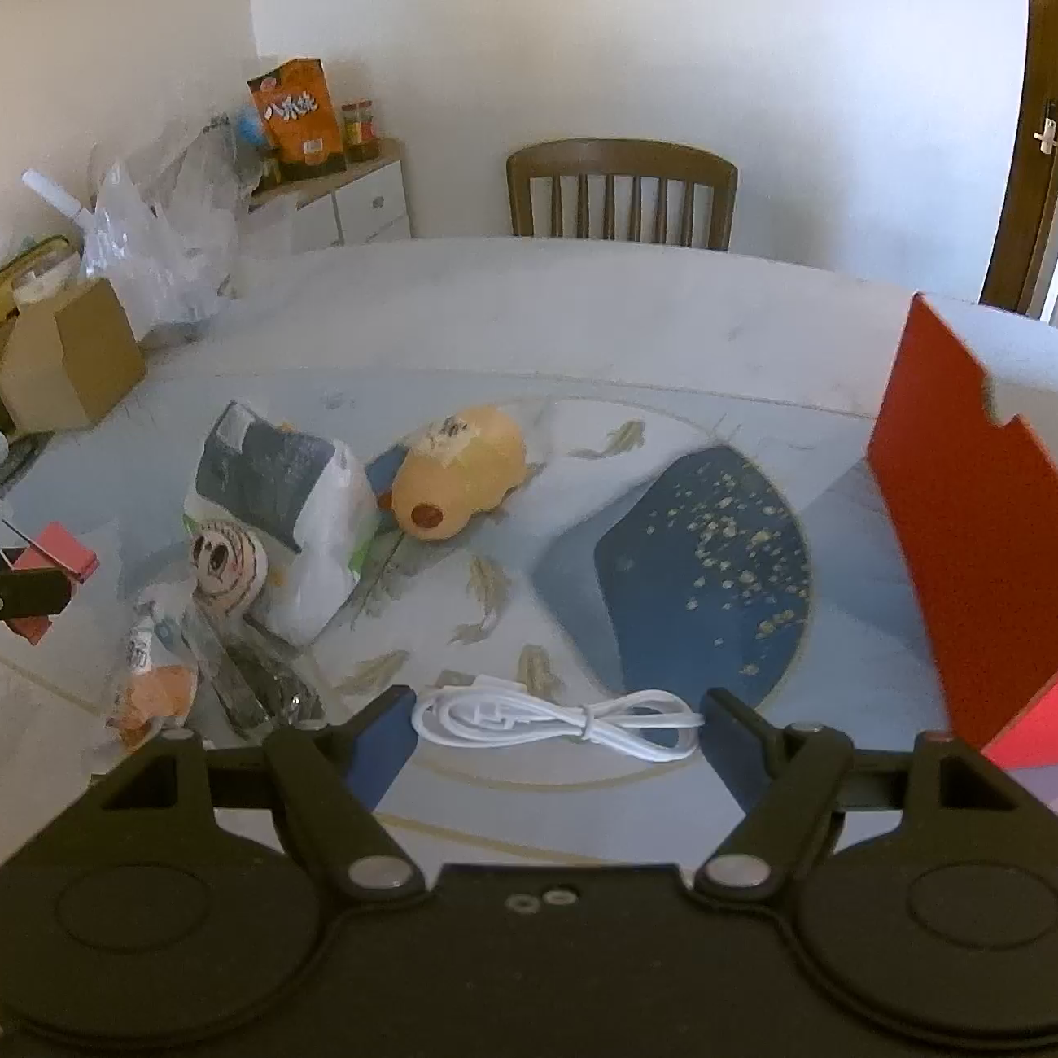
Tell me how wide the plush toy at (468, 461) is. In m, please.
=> 0.045 metres
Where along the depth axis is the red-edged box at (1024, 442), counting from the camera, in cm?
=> 16.8 centimetres
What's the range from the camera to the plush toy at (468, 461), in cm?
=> 26.7 centimetres
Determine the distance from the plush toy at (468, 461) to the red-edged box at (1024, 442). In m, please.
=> 0.230 metres
